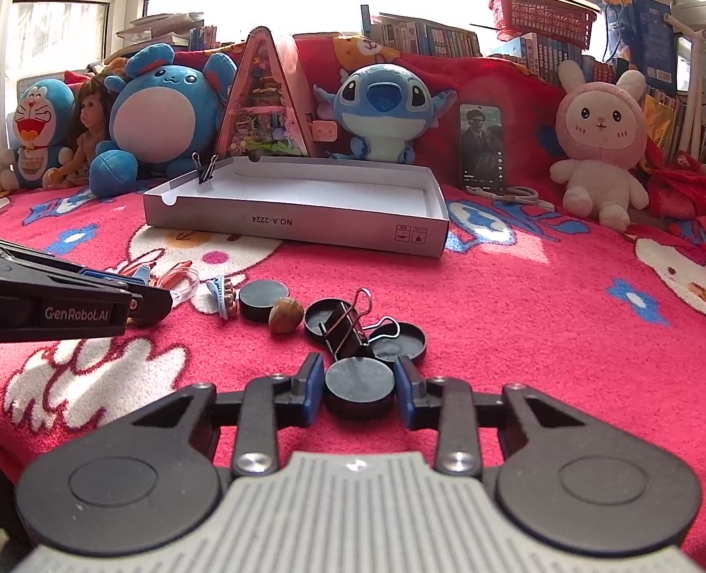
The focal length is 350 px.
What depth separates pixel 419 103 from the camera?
444mm

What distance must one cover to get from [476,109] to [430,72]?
10.3 centimetres

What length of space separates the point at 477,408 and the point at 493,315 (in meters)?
0.151

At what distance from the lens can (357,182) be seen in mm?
485

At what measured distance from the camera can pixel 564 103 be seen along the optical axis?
0.447m

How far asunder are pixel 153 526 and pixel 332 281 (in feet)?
0.732

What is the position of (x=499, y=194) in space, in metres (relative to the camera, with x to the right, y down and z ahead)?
(0.231, -0.146, 0.509)

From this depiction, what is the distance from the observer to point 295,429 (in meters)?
0.143

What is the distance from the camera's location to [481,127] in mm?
512

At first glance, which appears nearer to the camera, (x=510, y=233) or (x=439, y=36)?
(x=510, y=233)

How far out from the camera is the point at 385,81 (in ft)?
1.390

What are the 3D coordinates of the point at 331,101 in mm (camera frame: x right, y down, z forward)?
(-35, -292, 501)

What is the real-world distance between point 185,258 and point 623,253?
468mm

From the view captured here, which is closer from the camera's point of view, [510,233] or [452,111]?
[510,233]

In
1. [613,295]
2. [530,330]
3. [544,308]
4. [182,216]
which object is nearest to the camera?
[530,330]

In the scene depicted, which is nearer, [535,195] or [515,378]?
[515,378]

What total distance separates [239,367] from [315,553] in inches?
5.76

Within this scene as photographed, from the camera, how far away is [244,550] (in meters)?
0.037

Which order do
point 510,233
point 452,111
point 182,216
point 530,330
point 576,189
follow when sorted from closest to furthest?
1. point 530,330
2. point 182,216
3. point 510,233
4. point 576,189
5. point 452,111

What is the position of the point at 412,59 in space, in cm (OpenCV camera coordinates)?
(10.4, -39.8, 51.5)

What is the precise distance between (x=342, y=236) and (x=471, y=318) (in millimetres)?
132

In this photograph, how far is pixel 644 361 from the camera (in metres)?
0.178

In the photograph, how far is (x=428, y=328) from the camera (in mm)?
214
